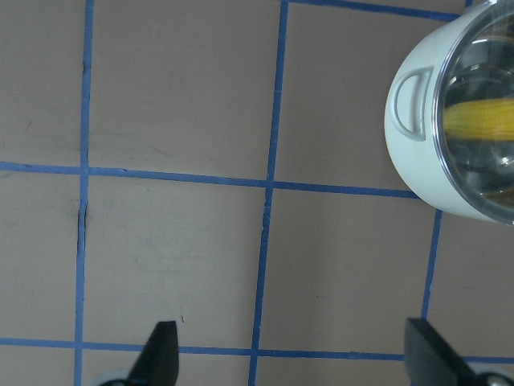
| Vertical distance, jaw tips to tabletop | 34.1 centimetres |
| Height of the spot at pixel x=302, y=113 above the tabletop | 0.0 centimetres |
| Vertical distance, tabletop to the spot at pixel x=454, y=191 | 12.6 centimetres |
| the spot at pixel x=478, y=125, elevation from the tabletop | 8.3 centimetres |
